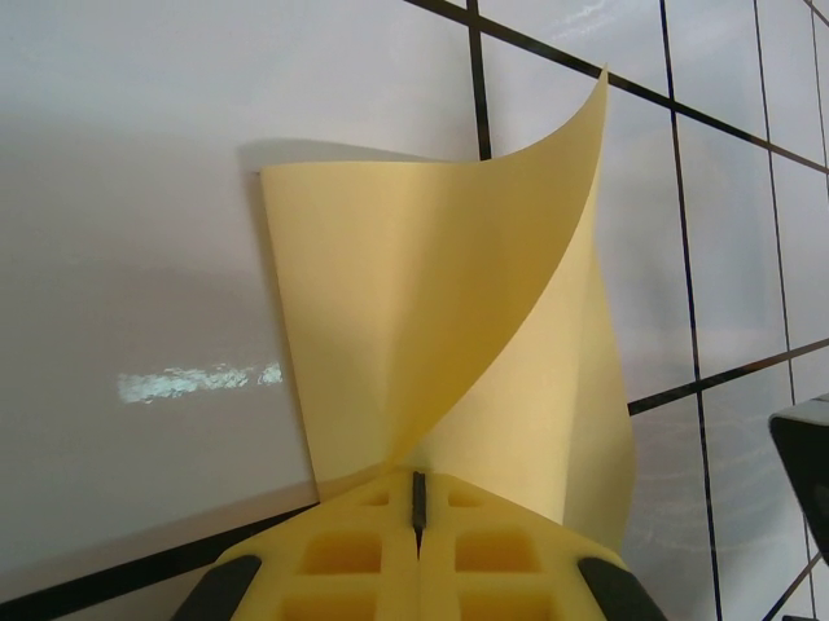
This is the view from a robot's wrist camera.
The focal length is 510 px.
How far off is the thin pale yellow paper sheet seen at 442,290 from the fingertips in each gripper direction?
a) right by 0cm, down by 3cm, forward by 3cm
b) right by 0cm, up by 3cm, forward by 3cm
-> b
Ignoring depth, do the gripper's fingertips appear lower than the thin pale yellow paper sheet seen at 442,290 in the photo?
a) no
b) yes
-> b
